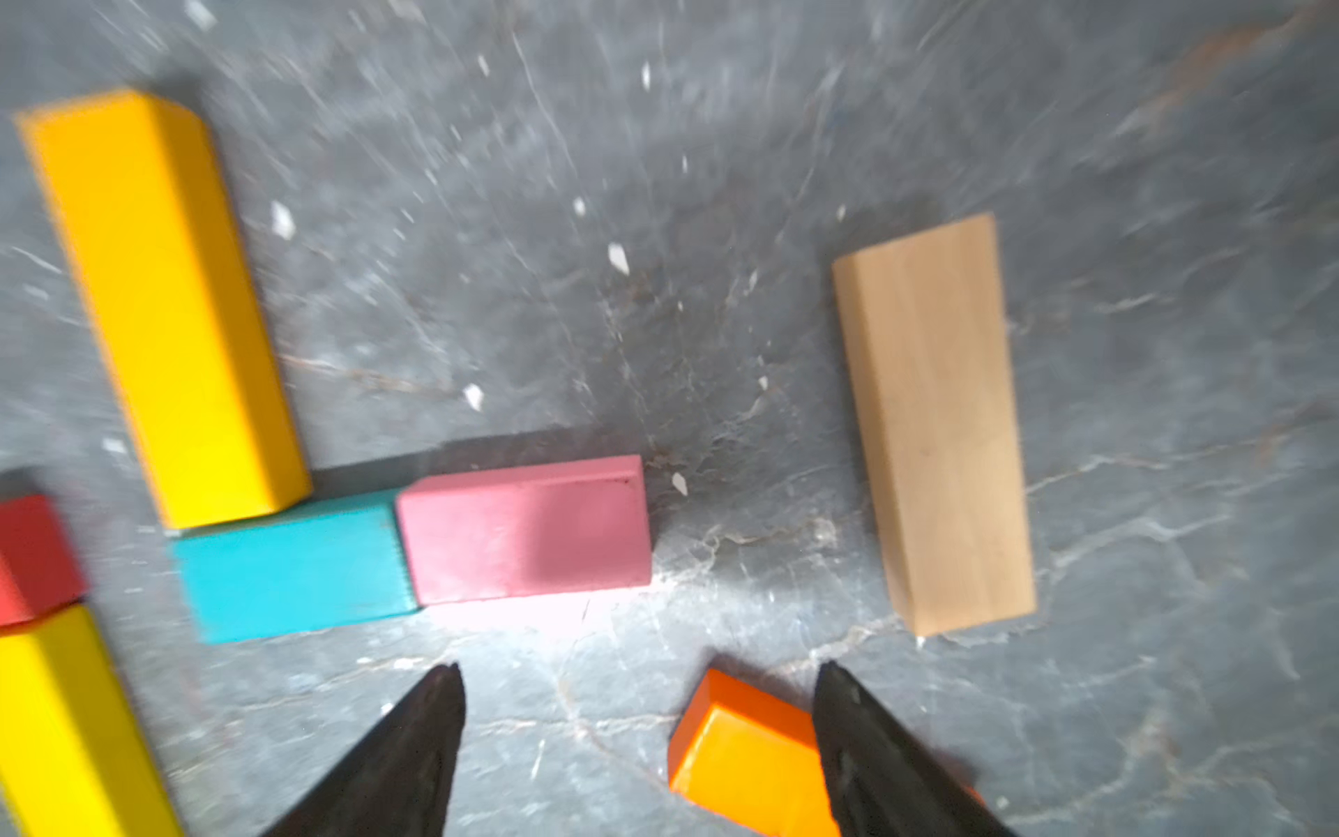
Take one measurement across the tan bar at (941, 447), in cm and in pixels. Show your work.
Physical size ≈ 9.0 cm
Edge pixels: (911, 235), (967, 628)
Size in pixels = sqrt((967 - 911)^2 + (628 - 235)^2) = 397 px
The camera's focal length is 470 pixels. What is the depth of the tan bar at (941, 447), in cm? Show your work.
Depth = focal length * physical size / size in pixels = 470 * 9.0 / 397 = 10.7 cm
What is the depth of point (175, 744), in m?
0.150
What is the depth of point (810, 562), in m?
0.131
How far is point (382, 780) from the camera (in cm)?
6.7
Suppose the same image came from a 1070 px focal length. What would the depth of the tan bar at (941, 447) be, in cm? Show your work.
Depth = focal length * physical size / size in pixels = 1070 * 9.0 / 397 = 24.3 cm
